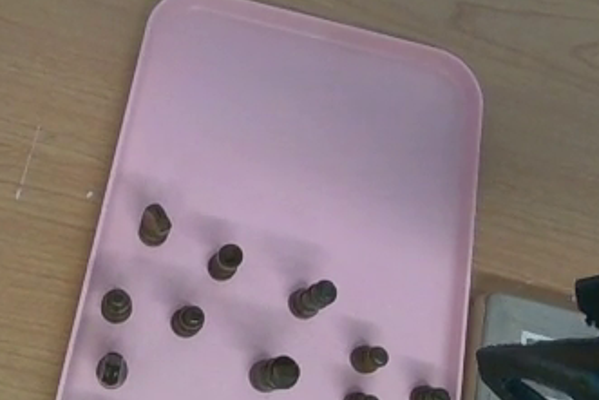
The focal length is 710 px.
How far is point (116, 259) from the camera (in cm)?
40.0
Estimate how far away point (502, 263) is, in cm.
44.2
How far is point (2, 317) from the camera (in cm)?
38.4
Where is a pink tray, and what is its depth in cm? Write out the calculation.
Pixel: (306, 142)
Opposite edges: (97, 237), (465, 306)
Size in the image = √((465 − 97)² + (306 − 237)²) = 374 px
Actual size ≈ 22.0 cm
Depth = focal length × actual size / size in the image = 710 × 22.0 / 374 = 41.8 cm
